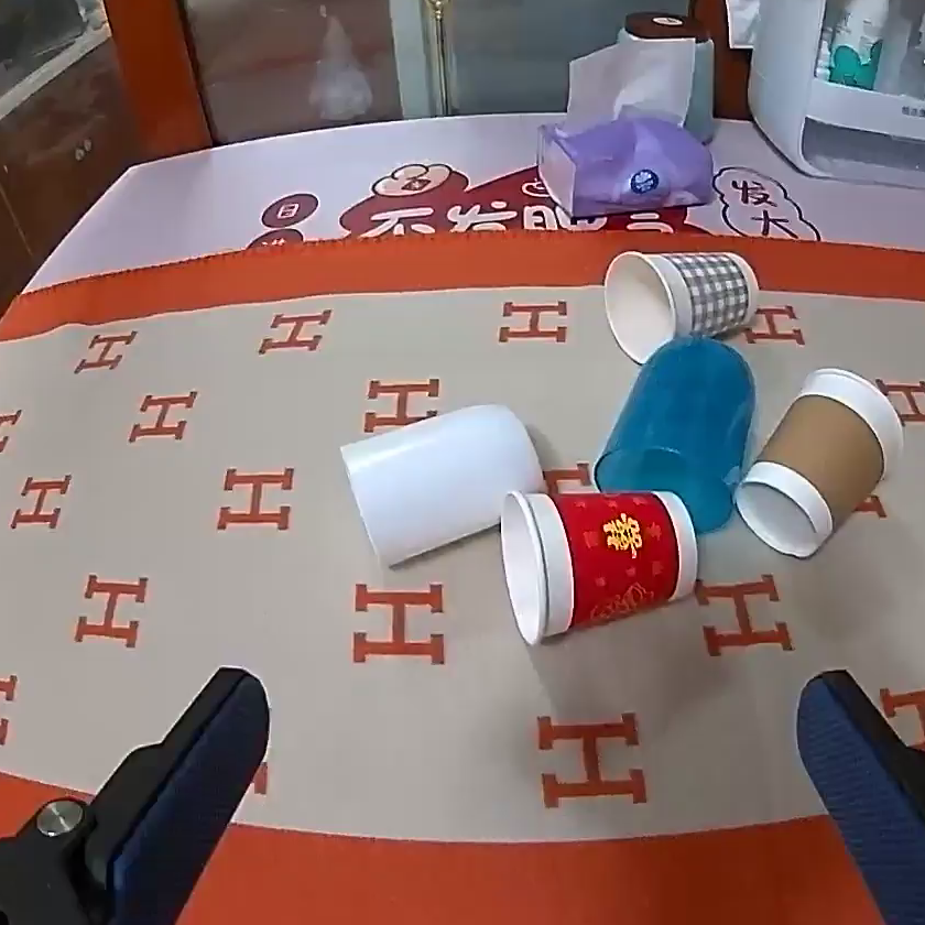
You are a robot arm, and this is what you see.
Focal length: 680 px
To pan the camera from the white cup @ <432, 482> toward the red cup @ <579, 557>, which way should it not turn, right or left?
(A) left
(B) right
Answer:
(A)
If this photo were mirrored side-to-side, on which side of centre would the blue cup @ <677, 437> be: right or left?
(A) left
(B) right
Answer:
(A)
